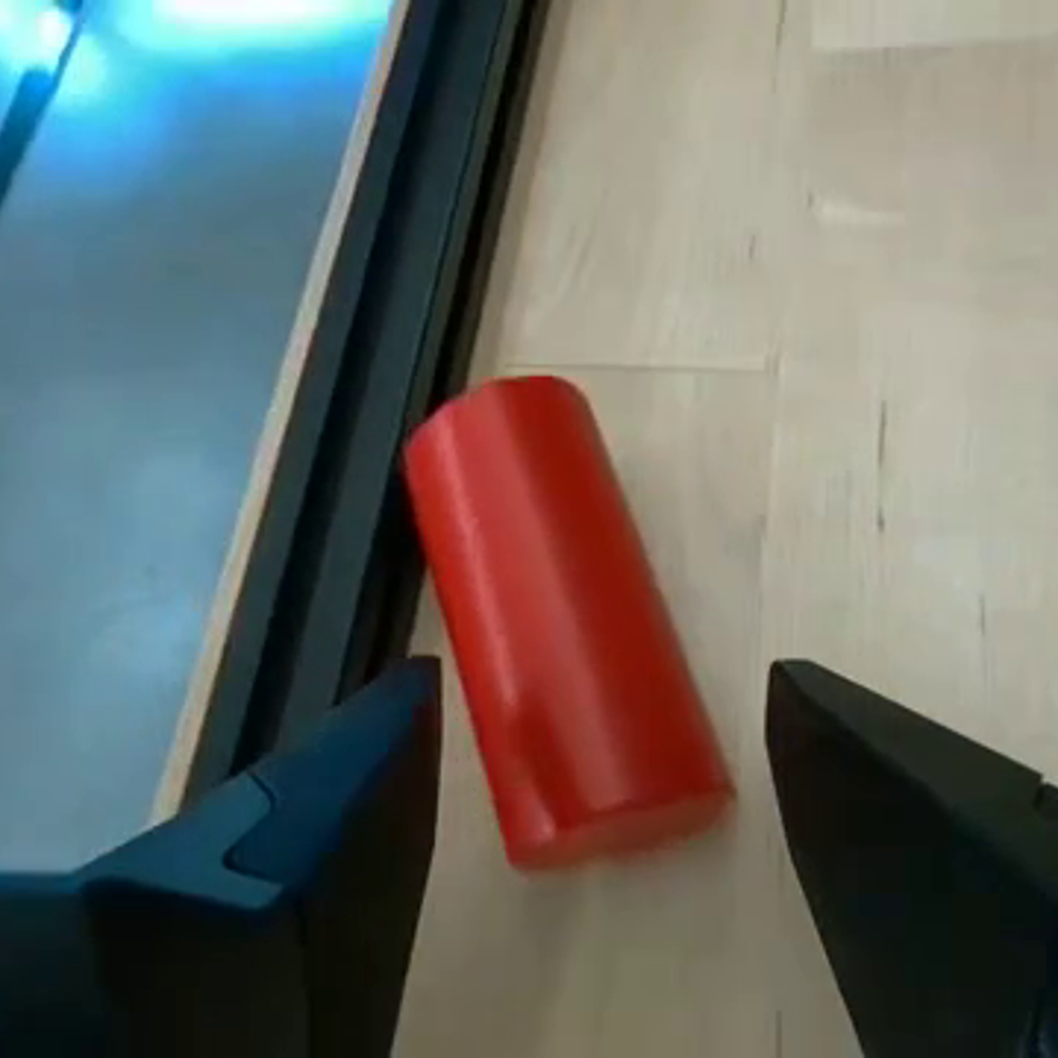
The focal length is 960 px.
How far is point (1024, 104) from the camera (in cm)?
15.3
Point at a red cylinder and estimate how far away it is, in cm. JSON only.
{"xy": [603, 762], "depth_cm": 11.1}
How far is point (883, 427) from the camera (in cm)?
14.0
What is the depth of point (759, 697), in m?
0.131
